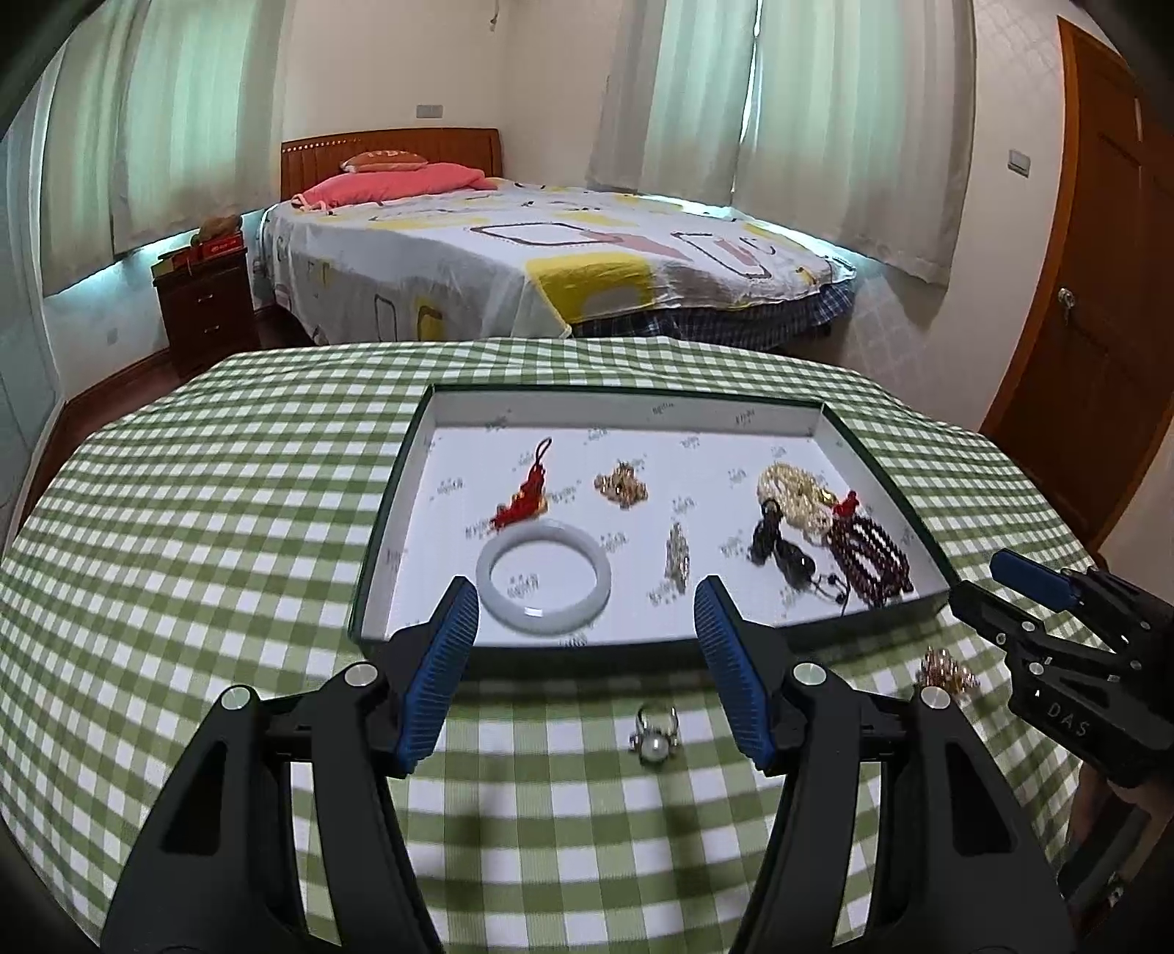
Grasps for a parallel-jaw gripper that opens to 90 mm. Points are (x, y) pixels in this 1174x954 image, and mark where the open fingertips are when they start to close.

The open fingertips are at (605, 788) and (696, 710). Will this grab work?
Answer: Yes

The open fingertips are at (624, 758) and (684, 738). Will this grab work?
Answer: Yes

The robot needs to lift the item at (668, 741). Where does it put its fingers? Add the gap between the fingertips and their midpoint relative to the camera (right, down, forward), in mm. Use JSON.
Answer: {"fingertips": [[611, 790], [690, 708]], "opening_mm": 52, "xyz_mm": [27, 114, 162]}

